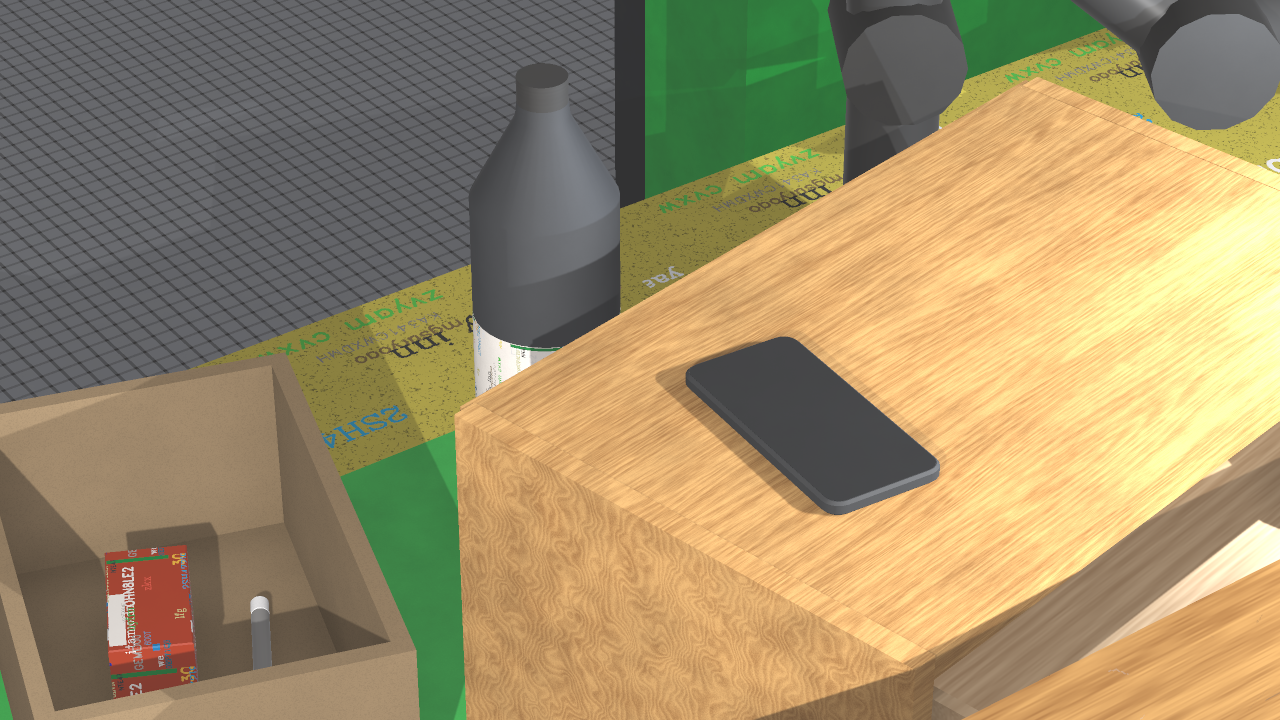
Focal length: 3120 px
The depth gap between the box @ (150, 620) and the farther spot at (710, 249) is 1.5 feet.
The z-distance from the camera to the phone @ (812, 425) is 5.2 feet.
The depth at the spot at (133, 32) is 14.3 feet.
The image puts the spot at (249, 65) at a depth of 14.0 feet.
Between the spot at (335, 16) and the spot at (1279, 380), the greater distance from the camera belongs to the spot at (335, 16).
For the spot at (244, 478) versus the spot at (1276, 363), closer to the camera is the spot at (1276, 363).
